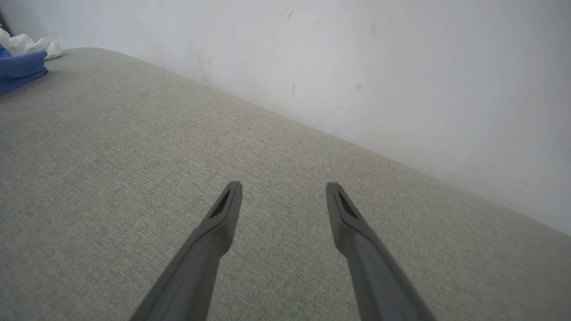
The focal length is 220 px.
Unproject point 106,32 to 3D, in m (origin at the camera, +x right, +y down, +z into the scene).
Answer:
(-0.601, -0.481, 0.706)

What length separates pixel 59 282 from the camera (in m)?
0.135

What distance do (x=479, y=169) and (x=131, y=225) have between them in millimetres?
469

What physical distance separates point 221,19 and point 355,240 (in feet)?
1.771

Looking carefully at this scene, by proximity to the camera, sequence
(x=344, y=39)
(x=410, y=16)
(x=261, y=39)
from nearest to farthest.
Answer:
(x=410, y=16), (x=344, y=39), (x=261, y=39)

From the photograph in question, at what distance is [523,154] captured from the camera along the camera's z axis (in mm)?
303

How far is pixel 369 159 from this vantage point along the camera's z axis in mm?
288

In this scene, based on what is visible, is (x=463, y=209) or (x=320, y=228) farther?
(x=463, y=209)

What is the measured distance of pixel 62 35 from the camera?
0.905m

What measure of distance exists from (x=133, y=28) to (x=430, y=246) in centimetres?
87.5

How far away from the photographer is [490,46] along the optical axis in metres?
0.266

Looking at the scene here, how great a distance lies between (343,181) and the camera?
0.243 m

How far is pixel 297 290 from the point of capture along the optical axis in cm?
15.0

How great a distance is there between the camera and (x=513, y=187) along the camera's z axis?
33.1 centimetres

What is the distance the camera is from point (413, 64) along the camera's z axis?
32.2cm

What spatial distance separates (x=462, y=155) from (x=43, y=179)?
52.9 cm

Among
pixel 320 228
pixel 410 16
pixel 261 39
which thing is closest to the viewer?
pixel 320 228

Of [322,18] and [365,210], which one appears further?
[322,18]

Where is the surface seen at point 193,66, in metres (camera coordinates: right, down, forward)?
(-0.244, -0.290, 0.578)

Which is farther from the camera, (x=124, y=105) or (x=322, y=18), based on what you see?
(x=322, y=18)

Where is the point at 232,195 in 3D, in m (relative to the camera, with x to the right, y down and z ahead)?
(-0.024, 0.008, 0.096)

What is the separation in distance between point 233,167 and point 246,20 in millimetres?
356

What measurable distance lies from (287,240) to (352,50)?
0.332m
